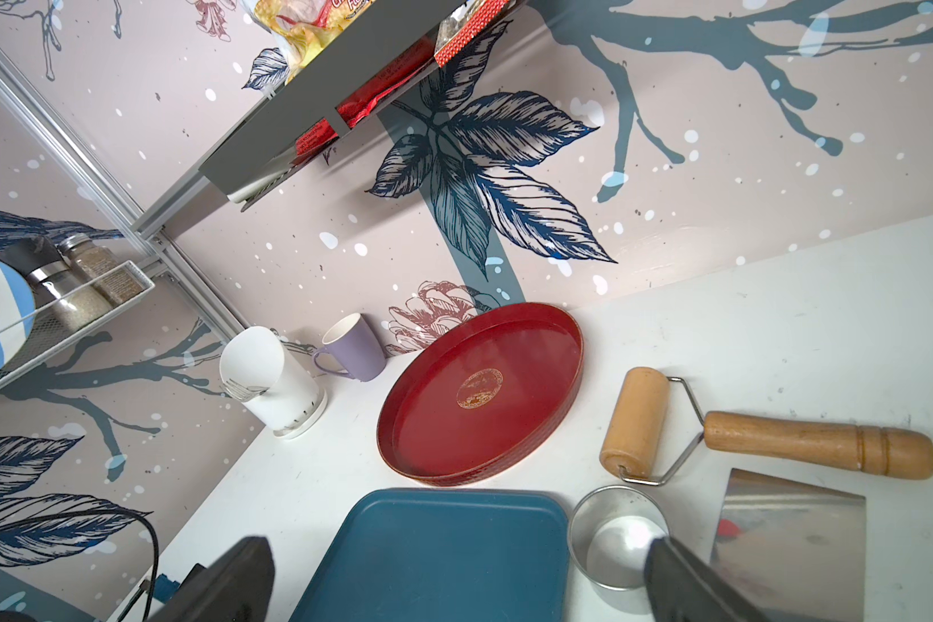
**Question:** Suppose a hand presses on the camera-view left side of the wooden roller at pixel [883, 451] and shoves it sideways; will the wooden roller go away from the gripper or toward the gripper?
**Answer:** away from the gripper

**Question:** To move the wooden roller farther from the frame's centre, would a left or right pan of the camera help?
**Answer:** left

